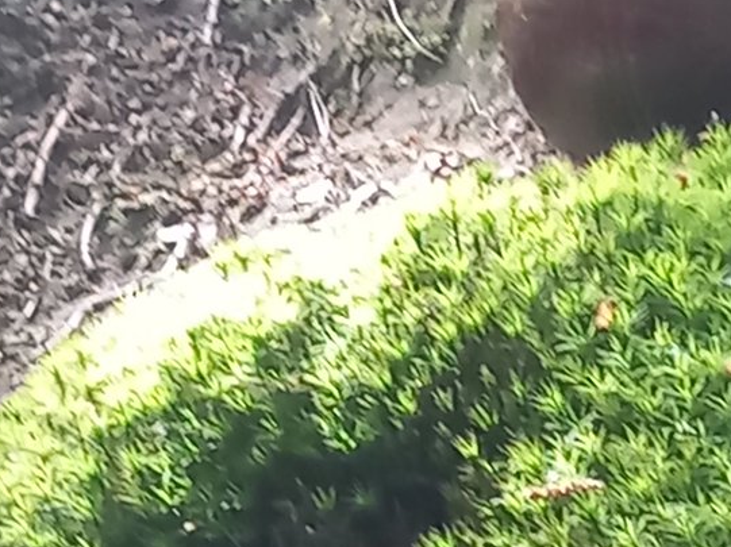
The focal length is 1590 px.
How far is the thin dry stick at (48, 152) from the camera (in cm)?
306.2
